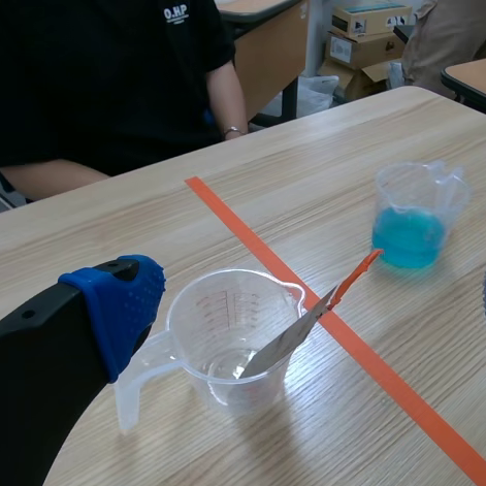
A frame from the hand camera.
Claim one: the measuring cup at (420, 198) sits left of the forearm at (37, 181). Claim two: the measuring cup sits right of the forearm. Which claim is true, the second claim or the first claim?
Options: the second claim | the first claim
the second claim
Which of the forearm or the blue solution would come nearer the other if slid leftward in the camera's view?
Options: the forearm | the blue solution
the blue solution
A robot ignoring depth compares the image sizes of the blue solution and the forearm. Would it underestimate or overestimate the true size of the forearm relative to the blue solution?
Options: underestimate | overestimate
underestimate
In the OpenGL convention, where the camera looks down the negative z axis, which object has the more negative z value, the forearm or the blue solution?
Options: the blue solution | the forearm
the forearm
